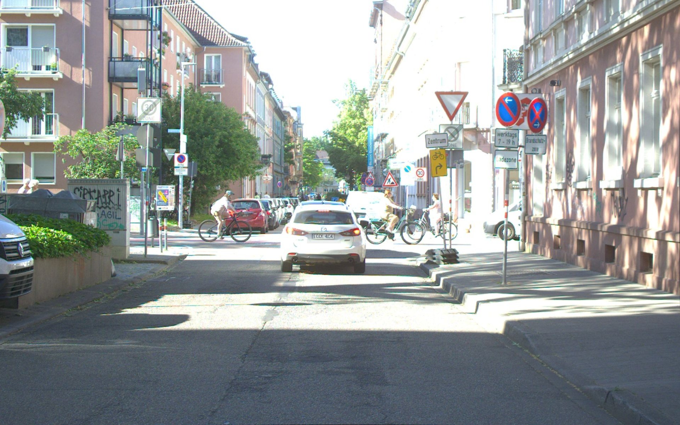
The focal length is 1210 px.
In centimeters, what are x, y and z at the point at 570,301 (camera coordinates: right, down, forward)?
(324, 129, 1695)

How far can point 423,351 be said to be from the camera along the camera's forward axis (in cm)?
1266

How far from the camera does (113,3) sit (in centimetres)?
5321

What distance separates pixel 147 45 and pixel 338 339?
165 ft

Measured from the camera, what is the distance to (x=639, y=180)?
2009 cm

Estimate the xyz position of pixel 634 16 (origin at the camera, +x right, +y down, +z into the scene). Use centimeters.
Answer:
(497, -318, 2030)

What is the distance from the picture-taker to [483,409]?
30.2ft

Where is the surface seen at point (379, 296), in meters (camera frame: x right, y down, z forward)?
(0.69, 1.46, 20.20)

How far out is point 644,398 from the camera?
8.92 meters

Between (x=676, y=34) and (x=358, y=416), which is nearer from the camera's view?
(x=358, y=416)

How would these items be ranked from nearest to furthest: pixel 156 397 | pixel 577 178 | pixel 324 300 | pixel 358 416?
pixel 358 416
pixel 156 397
pixel 324 300
pixel 577 178

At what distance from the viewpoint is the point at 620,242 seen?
69.3 feet

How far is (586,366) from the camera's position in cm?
1134

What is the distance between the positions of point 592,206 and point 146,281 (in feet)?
29.0

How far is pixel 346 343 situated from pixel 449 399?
388cm

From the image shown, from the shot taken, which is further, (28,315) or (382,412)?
(28,315)

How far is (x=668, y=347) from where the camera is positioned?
1213 centimetres

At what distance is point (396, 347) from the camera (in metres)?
13.0

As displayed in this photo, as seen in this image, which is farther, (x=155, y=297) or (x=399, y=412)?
(x=155, y=297)

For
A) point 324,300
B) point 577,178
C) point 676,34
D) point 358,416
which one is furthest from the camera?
point 577,178

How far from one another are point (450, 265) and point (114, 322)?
41.8 feet

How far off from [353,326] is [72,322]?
3.71 metres

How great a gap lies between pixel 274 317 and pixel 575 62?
11.3 m
